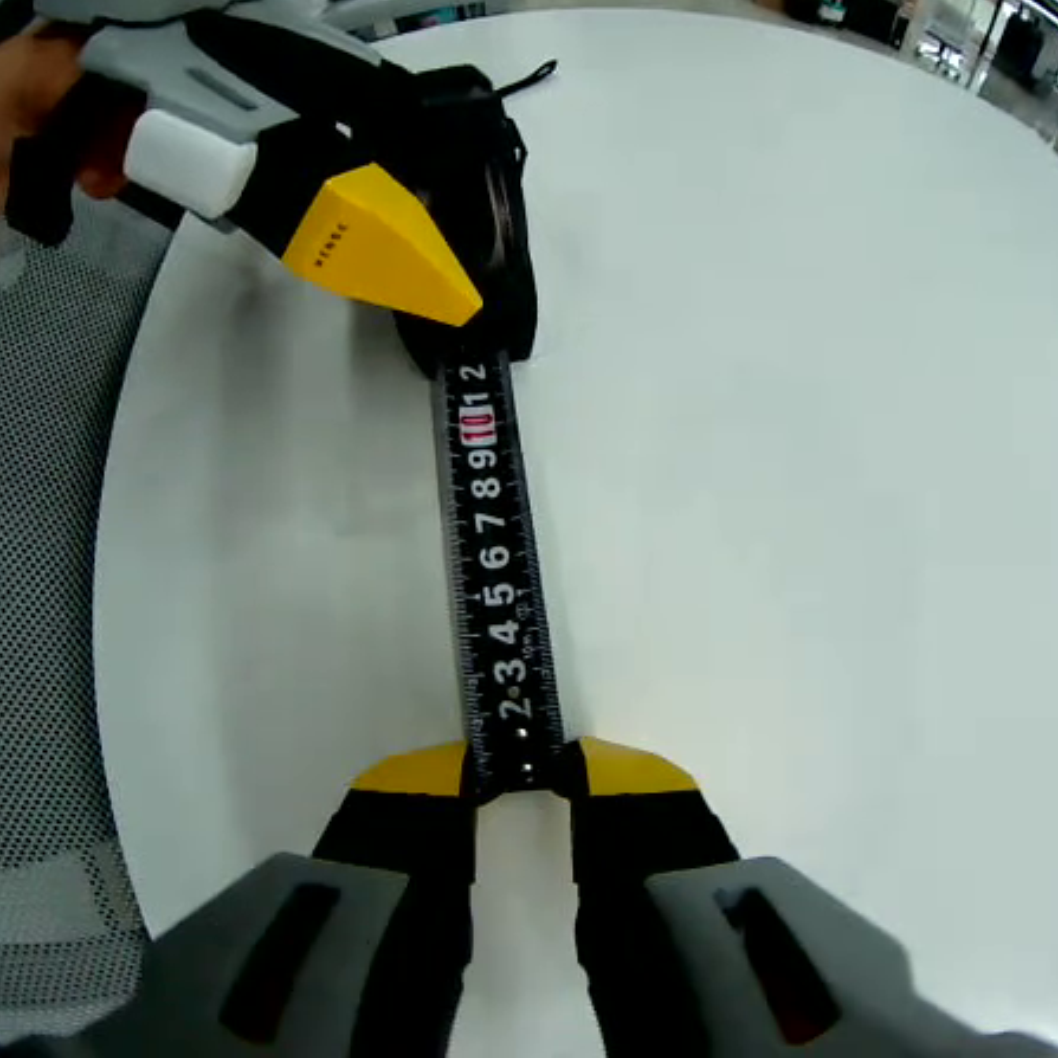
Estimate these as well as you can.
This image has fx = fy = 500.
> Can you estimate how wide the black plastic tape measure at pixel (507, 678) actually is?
2.2 cm
